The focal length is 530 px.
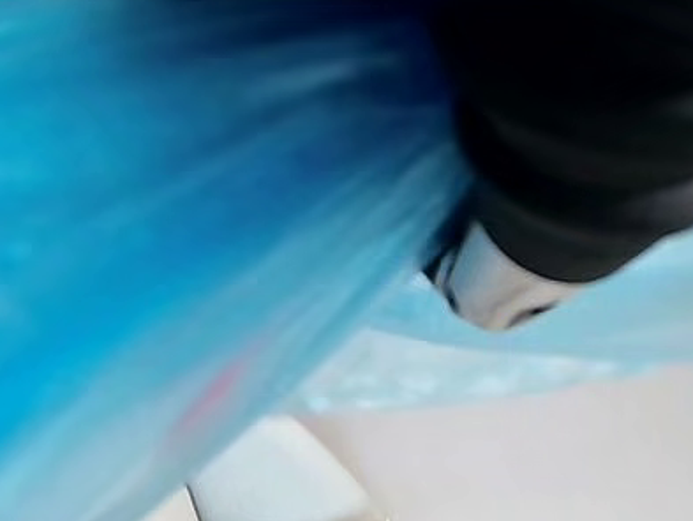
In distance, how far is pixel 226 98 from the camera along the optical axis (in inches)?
2.90

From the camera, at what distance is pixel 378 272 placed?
0.302 feet

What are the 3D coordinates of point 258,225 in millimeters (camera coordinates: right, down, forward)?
(-12, -5, 75)

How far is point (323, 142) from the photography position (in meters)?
0.075

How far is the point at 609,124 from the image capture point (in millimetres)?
54

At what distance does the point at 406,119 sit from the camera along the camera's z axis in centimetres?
7.5

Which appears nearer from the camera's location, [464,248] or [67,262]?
[67,262]

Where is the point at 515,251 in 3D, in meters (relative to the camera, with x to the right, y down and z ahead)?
(0.025, -0.001, 0.077)

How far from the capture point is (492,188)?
6.9cm

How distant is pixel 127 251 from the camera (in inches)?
2.76

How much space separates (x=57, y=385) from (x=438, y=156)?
0.211ft

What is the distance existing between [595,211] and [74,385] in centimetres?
7.5

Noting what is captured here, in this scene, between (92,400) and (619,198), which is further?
(92,400)

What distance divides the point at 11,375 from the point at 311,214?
46 mm

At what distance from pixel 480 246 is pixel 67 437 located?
9.5 cm

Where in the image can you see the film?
(73, 221)

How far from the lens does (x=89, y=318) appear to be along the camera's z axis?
0.073 metres
